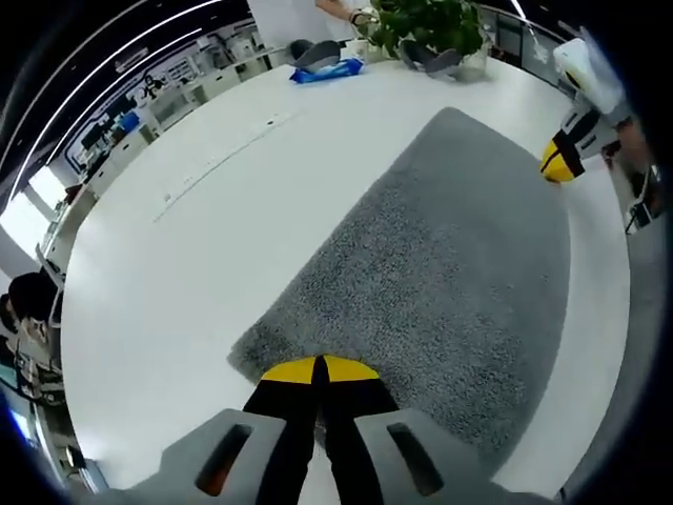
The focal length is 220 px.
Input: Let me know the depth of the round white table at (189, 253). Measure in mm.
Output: 193 mm
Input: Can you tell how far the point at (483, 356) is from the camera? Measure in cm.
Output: 9.6 cm
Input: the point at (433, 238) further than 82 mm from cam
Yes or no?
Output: yes
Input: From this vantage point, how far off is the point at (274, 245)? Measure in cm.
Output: 17.5 cm
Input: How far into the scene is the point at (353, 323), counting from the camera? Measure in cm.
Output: 11.8 cm
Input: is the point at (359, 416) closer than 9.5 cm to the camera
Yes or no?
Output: yes
